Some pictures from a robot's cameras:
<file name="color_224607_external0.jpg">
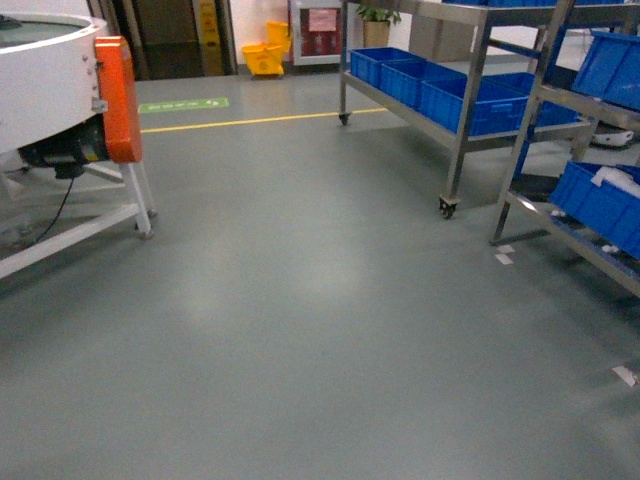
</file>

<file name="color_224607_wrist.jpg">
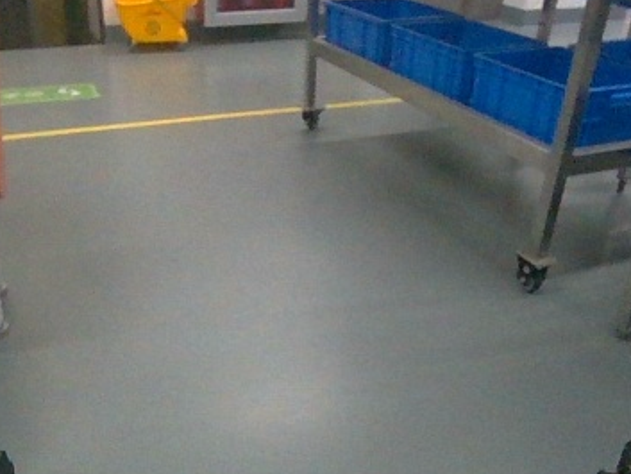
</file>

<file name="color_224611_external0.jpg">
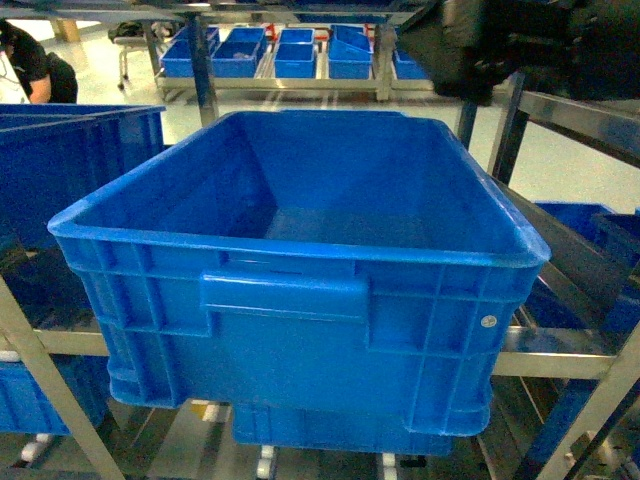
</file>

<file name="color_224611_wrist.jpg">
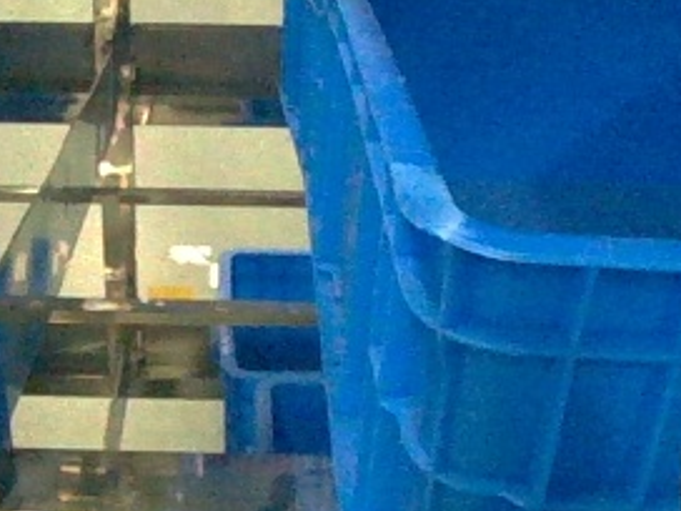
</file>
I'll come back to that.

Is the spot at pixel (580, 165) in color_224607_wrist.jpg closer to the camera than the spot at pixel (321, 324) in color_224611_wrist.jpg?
no

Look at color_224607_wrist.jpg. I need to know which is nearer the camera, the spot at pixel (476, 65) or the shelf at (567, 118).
shelf at (567, 118)

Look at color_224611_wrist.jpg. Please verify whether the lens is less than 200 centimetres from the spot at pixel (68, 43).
yes

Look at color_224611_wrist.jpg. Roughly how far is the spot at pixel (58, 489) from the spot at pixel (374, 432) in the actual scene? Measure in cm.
16

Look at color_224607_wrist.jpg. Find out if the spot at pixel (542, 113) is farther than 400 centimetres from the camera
no

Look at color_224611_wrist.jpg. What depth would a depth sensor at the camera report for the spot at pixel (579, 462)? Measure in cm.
28

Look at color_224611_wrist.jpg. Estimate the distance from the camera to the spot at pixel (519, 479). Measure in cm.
28

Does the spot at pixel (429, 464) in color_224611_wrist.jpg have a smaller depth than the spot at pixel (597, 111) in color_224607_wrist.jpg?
yes

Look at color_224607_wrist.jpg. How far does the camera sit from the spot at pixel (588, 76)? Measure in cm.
176

